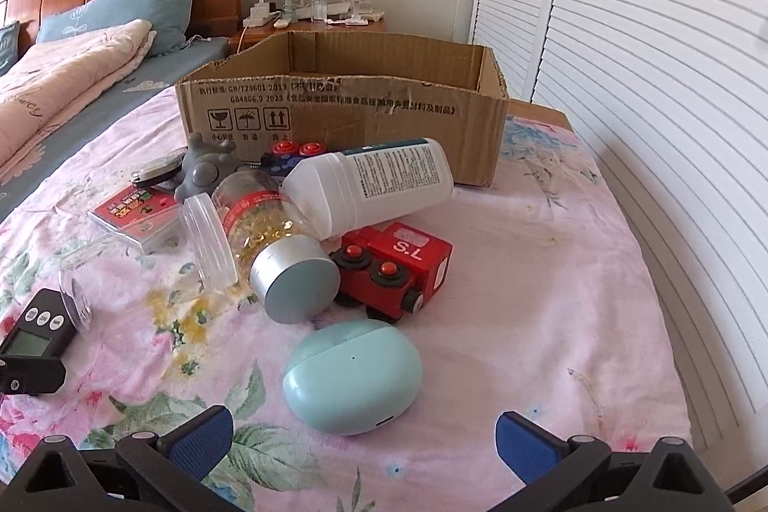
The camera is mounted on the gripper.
Operator: I'm wondering whether the silver cap is less wide than 20 mm.
Robot: no
Operator: I need to know which is nearer the camera, the cardboard box located at <344, 90> or the silver cap.
Robot: the silver cap
Operator: Estimate how far the red toy train located at <393, 269> lies from the silver cap located at <295, 279> in the physical scene. (in millimetres)
Robot: 46 mm
